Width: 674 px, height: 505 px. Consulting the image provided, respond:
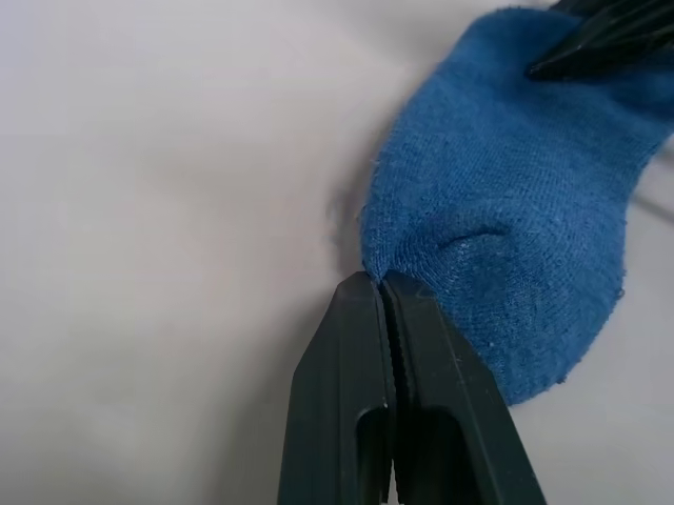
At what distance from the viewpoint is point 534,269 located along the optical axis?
99 millimetres

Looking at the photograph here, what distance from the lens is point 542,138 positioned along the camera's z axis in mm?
128

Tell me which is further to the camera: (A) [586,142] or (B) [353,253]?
(A) [586,142]

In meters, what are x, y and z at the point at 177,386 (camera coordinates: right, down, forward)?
(-0.032, 0.027, 0.083)

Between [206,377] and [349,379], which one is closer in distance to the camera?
[349,379]

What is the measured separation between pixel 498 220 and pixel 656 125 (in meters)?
0.075

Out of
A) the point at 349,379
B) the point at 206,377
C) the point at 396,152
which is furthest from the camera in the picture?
the point at 396,152

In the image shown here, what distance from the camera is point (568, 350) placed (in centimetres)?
9.3

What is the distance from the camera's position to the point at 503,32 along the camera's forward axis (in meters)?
0.144

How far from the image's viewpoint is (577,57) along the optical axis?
0.138 m

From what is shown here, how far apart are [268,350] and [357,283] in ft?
0.079

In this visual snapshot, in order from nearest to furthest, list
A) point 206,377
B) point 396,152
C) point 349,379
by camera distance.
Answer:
point 349,379 < point 206,377 < point 396,152

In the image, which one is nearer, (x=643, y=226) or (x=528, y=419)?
(x=528, y=419)

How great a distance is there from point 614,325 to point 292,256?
0.079 meters

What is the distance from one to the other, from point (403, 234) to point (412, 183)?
0.015m

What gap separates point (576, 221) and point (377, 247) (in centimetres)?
5.6

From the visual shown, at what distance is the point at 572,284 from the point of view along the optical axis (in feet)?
0.328

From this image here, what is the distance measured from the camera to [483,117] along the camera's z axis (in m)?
0.127

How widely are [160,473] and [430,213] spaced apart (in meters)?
0.081

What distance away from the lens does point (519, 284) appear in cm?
9.8

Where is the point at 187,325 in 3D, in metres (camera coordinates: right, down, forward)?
(-0.032, 0.016, 0.090)

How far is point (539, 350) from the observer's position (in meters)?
0.092

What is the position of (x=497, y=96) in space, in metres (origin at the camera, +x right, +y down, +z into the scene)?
(0.053, -0.052, 0.135)
